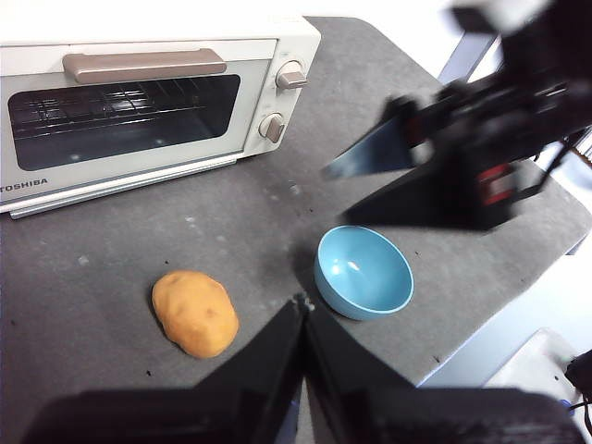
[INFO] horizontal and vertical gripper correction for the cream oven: 16 centimeters left, 4 centimeters up.
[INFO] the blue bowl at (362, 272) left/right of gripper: Right.
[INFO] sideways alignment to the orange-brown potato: 10 centimeters left.
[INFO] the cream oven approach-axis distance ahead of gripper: 32 centimeters.
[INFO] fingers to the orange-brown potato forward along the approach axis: 22 centimeters.
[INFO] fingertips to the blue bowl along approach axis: 37 centimeters.
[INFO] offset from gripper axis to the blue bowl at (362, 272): 7 centimeters right, 18 centimeters down.
